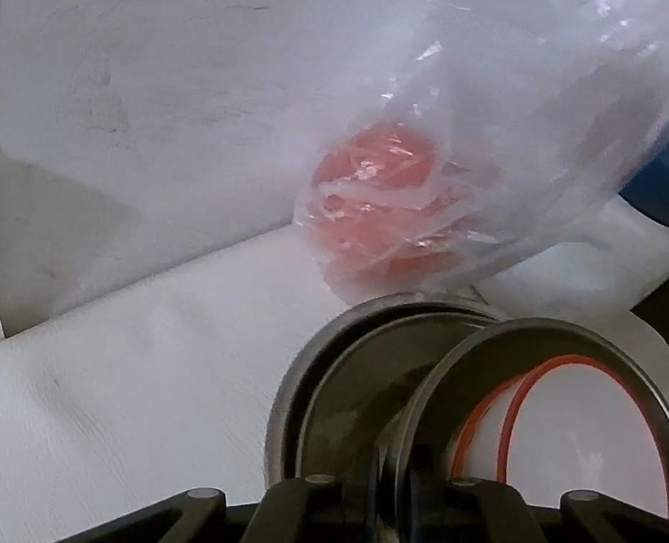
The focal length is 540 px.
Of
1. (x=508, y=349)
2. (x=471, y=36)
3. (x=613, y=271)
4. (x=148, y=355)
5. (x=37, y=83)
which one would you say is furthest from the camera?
(x=613, y=271)

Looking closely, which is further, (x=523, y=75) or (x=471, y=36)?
(x=471, y=36)

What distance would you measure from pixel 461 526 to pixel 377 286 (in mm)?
154

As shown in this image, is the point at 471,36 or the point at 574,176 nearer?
the point at 574,176

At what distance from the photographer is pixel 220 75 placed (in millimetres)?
177

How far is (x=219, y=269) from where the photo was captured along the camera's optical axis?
24.6 centimetres

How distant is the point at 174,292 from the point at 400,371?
10.4 centimetres

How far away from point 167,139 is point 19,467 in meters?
0.132

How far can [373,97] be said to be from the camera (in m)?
0.233

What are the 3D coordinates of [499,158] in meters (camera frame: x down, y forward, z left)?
(-0.039, 0.173, -0.054)

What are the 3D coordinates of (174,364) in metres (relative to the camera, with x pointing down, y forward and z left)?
(0.036, 0.211, 0.066)

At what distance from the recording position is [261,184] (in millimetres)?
241

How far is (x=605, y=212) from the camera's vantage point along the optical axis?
219mm

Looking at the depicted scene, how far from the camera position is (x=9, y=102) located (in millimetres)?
129

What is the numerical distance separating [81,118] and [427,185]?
13.0 centimetres

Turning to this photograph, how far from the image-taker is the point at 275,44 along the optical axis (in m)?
0.181

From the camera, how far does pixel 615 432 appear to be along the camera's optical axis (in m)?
0.160

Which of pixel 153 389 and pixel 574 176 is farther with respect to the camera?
pixel 153 389

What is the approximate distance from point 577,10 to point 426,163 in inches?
3.38

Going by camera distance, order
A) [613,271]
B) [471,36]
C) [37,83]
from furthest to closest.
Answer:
1. [613,271]
2. [471,36]
3. [37,83]

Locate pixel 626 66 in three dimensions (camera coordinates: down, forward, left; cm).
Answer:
(-6.8, 14.3, -8.9)

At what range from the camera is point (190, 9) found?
0.481ft

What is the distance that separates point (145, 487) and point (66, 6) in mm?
161
